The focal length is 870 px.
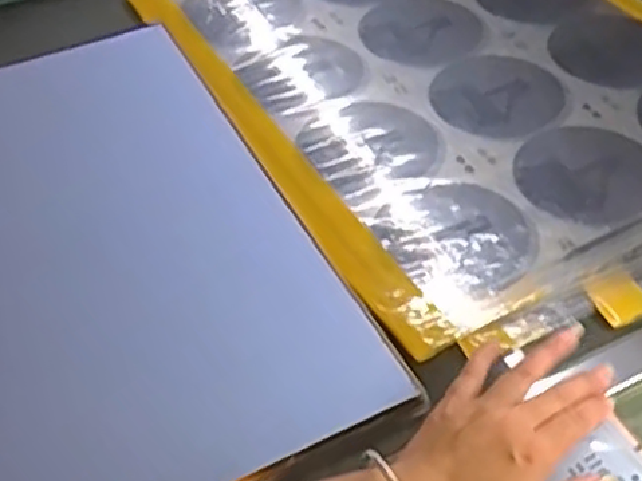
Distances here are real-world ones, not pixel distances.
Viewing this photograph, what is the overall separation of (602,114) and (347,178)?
0.727 feet

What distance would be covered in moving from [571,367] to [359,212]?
0.656ft

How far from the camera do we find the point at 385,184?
26.46 inches

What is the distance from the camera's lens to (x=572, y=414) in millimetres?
488

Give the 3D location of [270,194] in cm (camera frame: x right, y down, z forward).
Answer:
(-4.4, -4.0, 80.4)

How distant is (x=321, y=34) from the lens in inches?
32.11

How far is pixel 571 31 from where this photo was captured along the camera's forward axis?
2.602 ft

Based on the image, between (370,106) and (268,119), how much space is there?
8.5cm

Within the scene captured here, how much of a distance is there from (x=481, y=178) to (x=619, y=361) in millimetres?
191

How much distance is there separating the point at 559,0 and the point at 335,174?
1.032 ft

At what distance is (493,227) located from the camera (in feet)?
2.065

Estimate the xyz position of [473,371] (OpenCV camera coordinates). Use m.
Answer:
(0.092, 0.079, 0.512)

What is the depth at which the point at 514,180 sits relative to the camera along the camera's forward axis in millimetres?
668

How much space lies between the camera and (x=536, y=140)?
2.284 feet

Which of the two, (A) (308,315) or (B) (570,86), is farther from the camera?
(A) (308,315)

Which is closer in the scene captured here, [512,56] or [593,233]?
[593,233]

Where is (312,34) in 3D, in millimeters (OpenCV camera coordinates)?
(-5, -187, 815)

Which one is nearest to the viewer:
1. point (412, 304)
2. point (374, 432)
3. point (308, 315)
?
point (374, 432)

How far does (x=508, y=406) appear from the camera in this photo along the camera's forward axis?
1.603 feet

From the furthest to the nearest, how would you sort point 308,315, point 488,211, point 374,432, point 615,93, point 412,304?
point 308,315 > point 615,93 > point 488,211 > point 412,304 > point 374,432

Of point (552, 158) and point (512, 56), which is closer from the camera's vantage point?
point (552, 158)

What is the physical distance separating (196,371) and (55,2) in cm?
37.8

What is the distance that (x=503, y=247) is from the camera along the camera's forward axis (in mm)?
616
